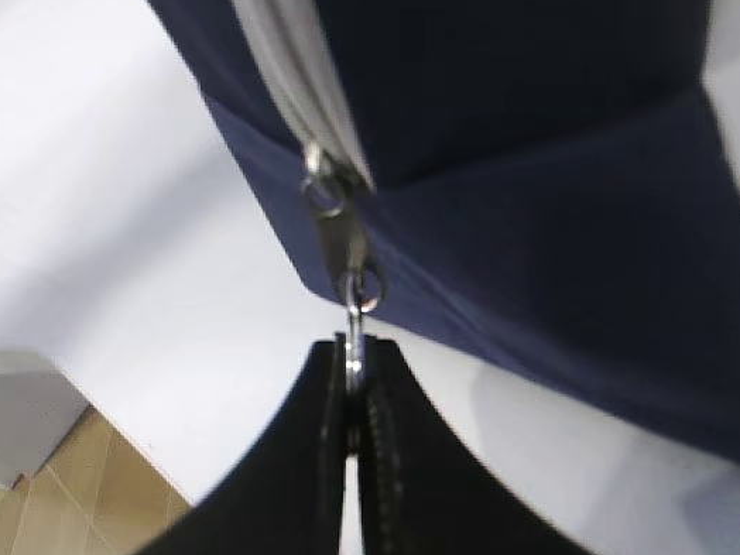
distance camera to point (60, 302) - 28 cm
more distant of point (139, 315) / point (12, 482) - point (12, 482)
camera-to-point (222, 373) distance - 23 cm
depth of point (510, 373) - 19 cm
